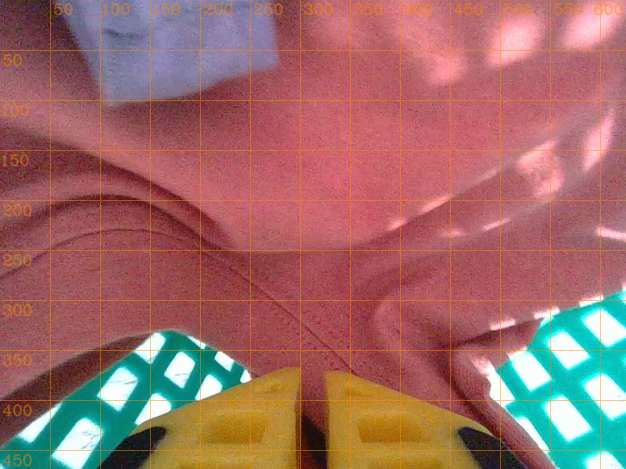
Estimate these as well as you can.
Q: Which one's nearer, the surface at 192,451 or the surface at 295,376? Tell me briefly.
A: The surface at 192,451, it seems.
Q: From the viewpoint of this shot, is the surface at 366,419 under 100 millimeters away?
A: Yes.
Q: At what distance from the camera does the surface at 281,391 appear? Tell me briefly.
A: Maybe 78 millimeters.
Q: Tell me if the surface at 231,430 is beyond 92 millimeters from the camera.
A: No.
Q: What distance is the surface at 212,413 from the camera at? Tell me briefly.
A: Around 70 millimeters.
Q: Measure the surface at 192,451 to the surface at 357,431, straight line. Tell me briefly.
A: 26 millimeters or so.
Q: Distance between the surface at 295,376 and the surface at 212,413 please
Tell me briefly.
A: Roughly 21 millimeters in a straight line.
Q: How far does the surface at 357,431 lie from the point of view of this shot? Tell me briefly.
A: Looks like 64 millimeters.
